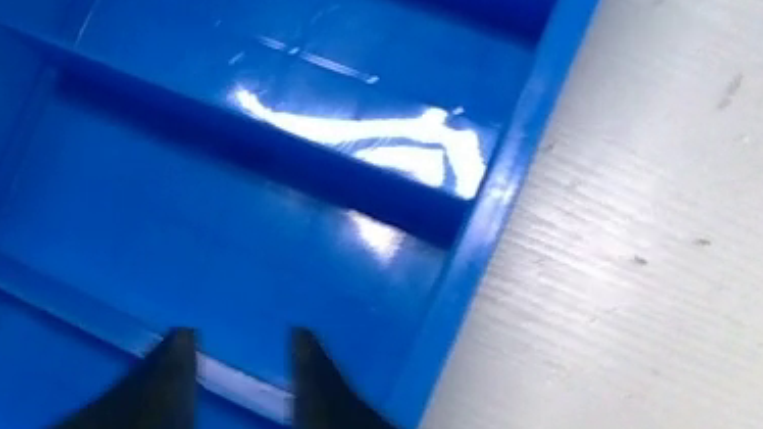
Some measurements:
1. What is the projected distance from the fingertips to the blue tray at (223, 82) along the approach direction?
171 mm
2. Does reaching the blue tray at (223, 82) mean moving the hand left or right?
left
